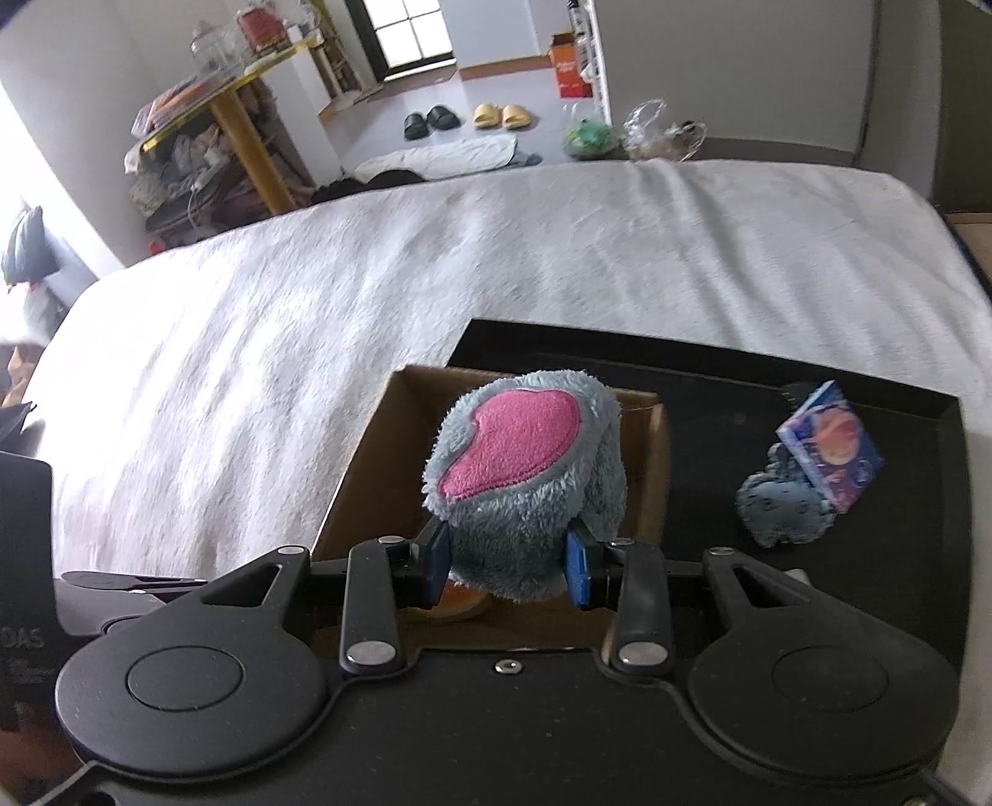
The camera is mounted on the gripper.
In reality, the grey plush toy near (525, 457) is 0.057 m wide.
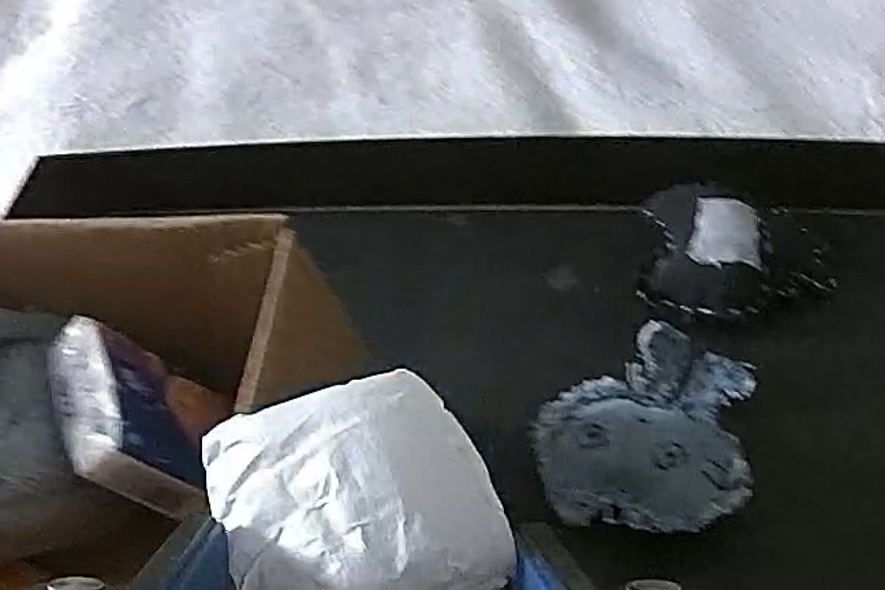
In reality, the denim bunny toy near (639, 454) is 0.056 m wide.
